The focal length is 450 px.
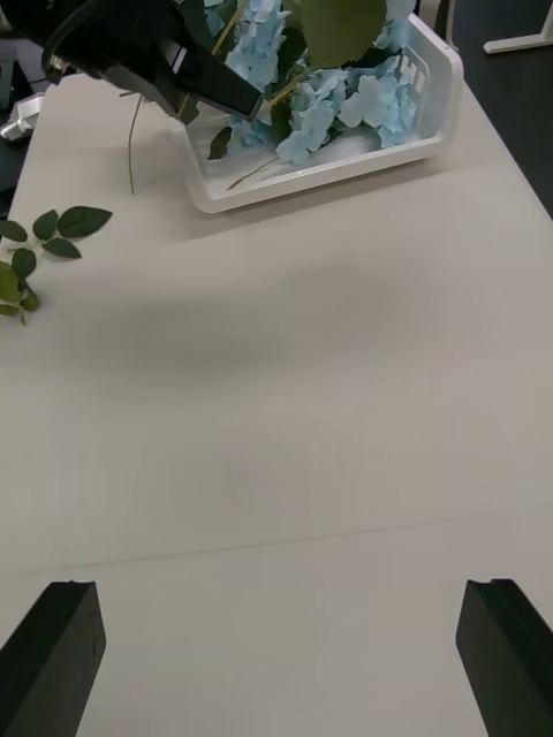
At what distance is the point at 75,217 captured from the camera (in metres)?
0.62

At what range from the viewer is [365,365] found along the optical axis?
0.48 meters

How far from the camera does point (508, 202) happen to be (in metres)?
0.58

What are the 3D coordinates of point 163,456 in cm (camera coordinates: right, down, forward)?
(-10.6, 8.5, 44.4)

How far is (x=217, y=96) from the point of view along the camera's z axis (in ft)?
1.13

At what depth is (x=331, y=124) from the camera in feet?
2.08

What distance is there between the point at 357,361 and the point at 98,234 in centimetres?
39.9

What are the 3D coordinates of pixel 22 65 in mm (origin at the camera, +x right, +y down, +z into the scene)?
(-1307, -1608, 2358)

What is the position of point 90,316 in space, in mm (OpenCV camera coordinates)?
(-217, -65, 545)

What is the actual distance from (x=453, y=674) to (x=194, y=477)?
0.860ft

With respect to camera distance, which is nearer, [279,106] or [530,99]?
[279,106]

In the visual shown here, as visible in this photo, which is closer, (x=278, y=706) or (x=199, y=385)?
(x=278, y=706)

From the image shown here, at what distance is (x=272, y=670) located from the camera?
34.5 cm

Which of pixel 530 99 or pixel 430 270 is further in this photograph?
pixel 530 99

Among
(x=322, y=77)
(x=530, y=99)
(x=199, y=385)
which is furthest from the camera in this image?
(x=530, y=99)

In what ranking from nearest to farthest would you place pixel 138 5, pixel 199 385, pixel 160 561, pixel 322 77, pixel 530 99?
pixel 138 5
pixel 160 561
pixel 199 385
pixel 322 77
pixel 530 99

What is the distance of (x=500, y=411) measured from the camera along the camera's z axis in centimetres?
43.8

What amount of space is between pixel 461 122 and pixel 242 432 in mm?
586

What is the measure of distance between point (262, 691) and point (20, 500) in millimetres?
279

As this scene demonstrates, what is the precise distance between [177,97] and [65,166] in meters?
0.46

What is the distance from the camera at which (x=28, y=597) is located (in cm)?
38.8

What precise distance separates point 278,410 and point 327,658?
21.7 centimetres

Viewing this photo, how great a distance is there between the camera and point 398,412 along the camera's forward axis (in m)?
0.45
